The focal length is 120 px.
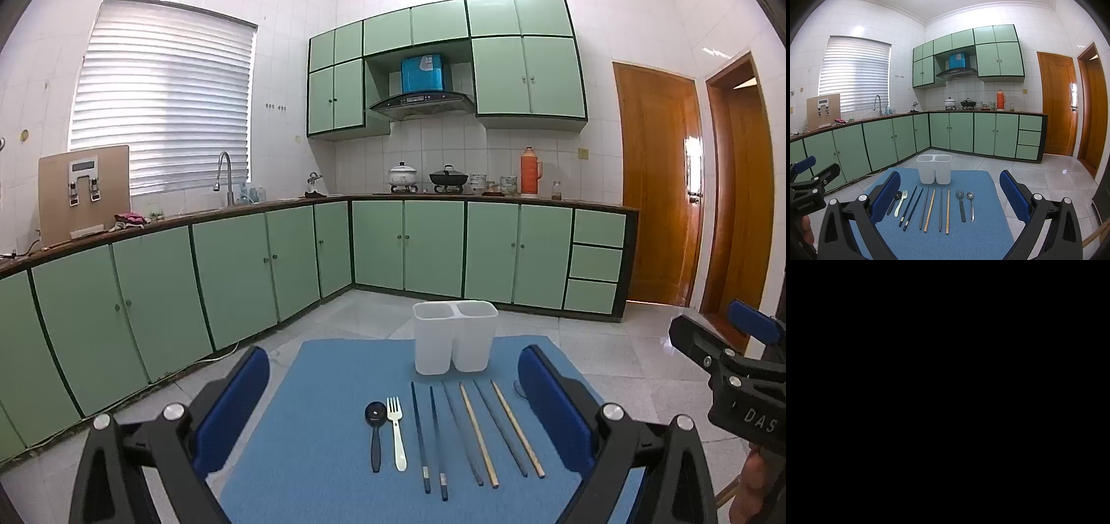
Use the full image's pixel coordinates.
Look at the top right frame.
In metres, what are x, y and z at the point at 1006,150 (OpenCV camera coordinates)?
(0.899, 0.234, 1.805)

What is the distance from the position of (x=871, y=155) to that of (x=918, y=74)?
1.99 m

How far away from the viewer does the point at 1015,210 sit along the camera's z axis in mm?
76

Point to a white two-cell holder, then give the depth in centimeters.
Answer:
[934,170], 52.9 centimeters

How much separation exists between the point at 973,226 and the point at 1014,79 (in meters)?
2.20

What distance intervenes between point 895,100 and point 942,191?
2.30 meters

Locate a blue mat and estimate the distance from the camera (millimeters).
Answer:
(930, 240), 246 millimeters

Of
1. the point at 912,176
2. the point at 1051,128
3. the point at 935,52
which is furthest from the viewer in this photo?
the point at 935,52

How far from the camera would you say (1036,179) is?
1203 mm

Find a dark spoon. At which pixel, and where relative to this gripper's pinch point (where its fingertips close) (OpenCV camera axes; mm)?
(961,204), offset (40, 212, 270)

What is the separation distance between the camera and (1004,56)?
1540 millimetres

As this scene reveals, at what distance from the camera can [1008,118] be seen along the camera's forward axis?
1689mm

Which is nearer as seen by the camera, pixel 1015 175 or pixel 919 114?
pixel 1015 175

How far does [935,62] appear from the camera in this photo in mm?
2260

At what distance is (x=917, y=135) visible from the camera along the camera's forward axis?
220.5 centimetres

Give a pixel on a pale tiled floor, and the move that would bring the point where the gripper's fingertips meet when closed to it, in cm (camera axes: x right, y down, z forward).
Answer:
(1040, 176), offset (120.5, 49.9, 112.2)

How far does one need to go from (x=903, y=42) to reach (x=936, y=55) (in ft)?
3.14

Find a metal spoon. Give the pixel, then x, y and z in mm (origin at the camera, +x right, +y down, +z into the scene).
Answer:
[971, 204], at (78, 250, 397)

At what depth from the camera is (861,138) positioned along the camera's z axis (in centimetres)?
127.2

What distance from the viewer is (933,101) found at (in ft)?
9.74

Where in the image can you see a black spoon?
(894,202)

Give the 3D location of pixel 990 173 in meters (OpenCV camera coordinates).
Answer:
(0.539, 0.489, 1.527)

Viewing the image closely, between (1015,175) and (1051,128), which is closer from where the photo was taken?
(1015,175)
